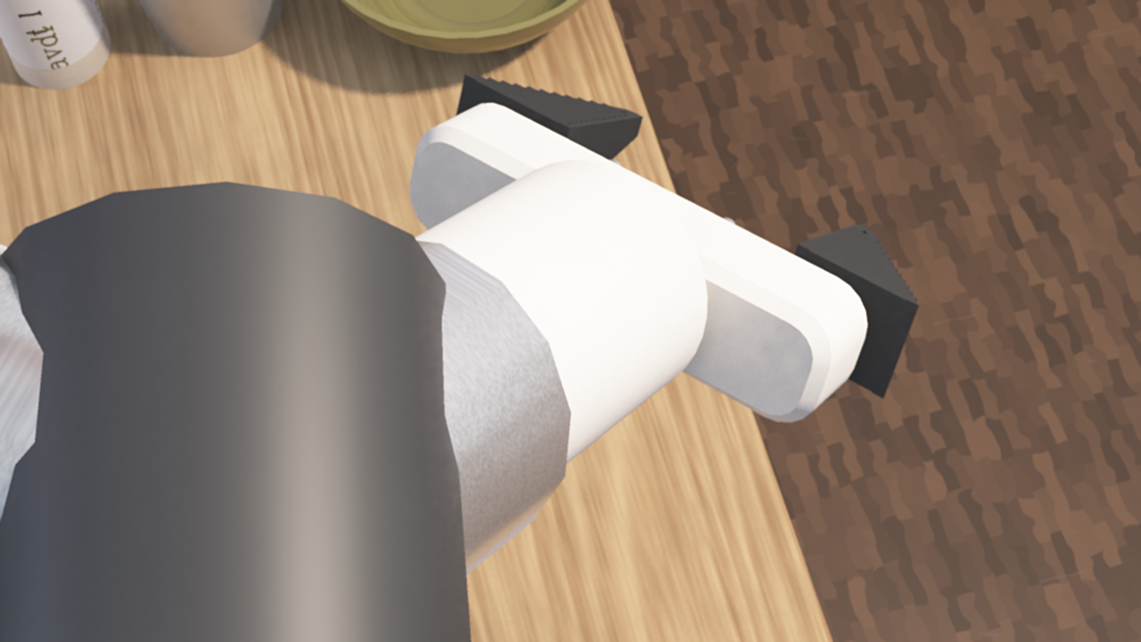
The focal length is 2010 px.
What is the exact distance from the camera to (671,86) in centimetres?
158.3

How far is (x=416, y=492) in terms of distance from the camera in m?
0.36

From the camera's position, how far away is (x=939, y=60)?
158.9cm

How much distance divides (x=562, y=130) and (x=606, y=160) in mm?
22

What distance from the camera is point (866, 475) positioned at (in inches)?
55.98

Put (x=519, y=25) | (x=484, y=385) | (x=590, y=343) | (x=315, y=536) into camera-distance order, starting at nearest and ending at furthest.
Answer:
1. (x=315, y=536)
2. (x=484, y=385)
3. (x=590, y=343)
4. (x=519, y=25)

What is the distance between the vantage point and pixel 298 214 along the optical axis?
14.50 inches

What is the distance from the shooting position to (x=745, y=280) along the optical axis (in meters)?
0.47

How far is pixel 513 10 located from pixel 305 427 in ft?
1.79

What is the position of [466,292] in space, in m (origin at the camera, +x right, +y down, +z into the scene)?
(-0.021, -0.006, 0.406)

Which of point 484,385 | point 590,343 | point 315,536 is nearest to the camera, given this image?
point 315,536

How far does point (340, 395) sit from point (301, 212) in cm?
3.7

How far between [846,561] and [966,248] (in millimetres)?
271

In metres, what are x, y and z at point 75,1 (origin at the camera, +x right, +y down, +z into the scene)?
(-0.204, -0.131, 0.825)

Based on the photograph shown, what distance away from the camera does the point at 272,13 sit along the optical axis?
2.839 ft

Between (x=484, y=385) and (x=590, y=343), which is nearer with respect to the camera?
(x=484, y=385)

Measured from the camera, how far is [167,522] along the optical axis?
1.096 feet

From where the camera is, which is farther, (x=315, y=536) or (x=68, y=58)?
(x=68, y=58)

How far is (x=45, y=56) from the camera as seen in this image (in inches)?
33.10

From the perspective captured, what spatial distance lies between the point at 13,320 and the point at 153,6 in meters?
0.50

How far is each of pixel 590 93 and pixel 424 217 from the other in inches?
13.82

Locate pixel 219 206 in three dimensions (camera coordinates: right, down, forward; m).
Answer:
(-0.063, -0.021, 0.363)
